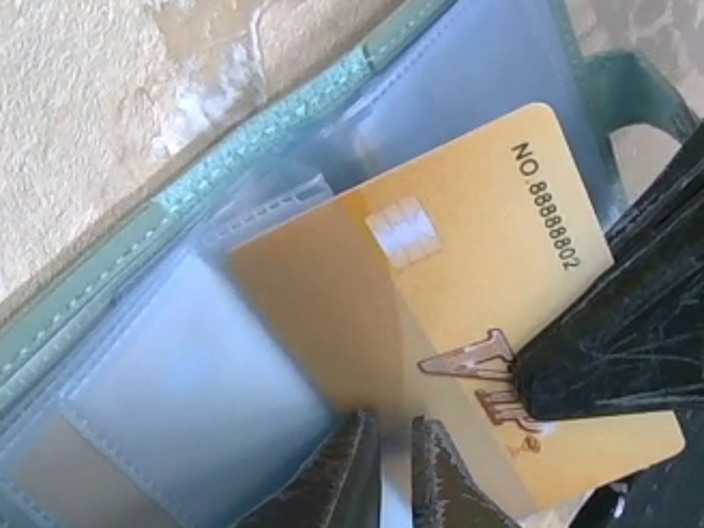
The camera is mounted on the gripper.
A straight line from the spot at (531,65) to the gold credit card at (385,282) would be 7 cm long.
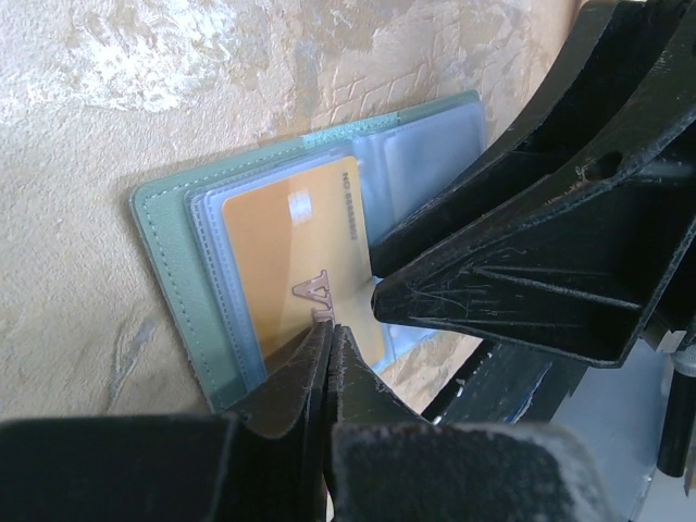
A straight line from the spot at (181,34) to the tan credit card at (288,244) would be 7 cm long.
